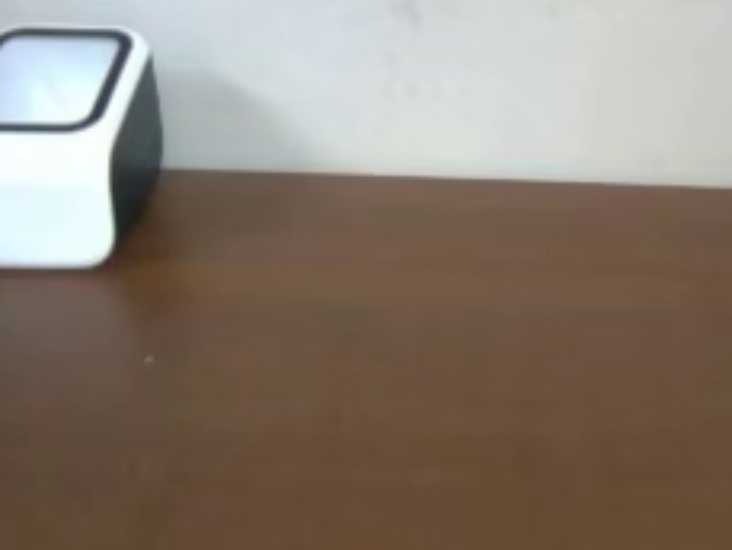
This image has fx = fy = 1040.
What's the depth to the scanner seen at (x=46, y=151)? About 53.3 cm from the camera.
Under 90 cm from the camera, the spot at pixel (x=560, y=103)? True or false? True
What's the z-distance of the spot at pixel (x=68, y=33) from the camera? Depth: 60.1 cm.
